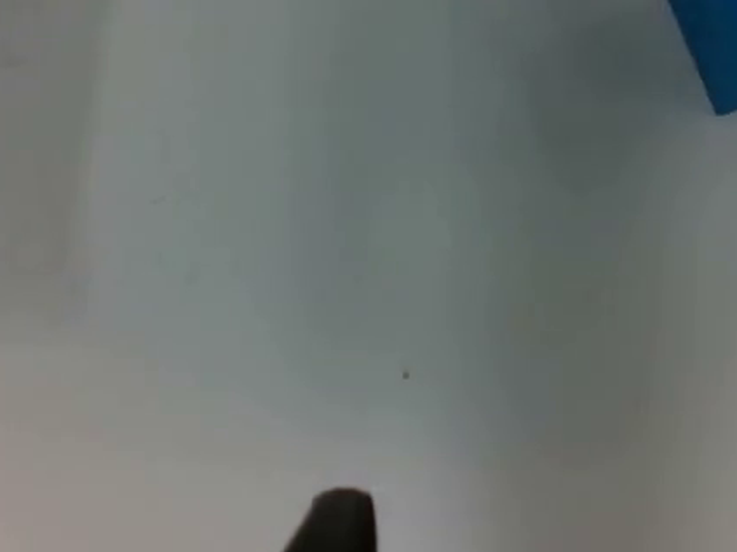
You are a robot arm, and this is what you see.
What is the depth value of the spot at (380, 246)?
34.5 cm.
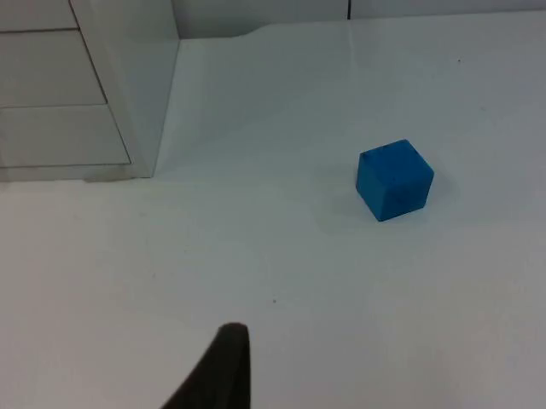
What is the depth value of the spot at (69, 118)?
48.4 cm.
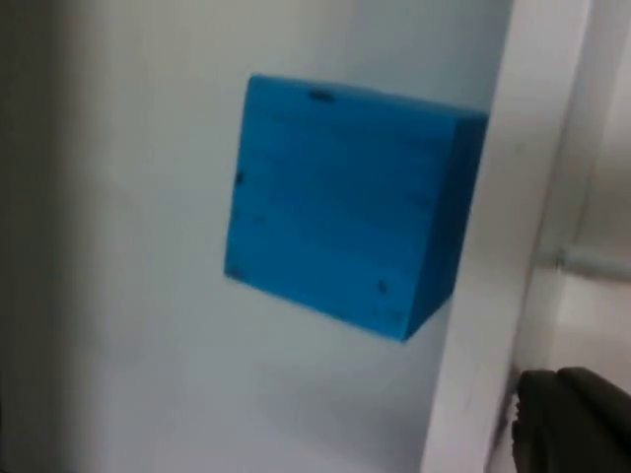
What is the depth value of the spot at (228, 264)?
15.6 cm.
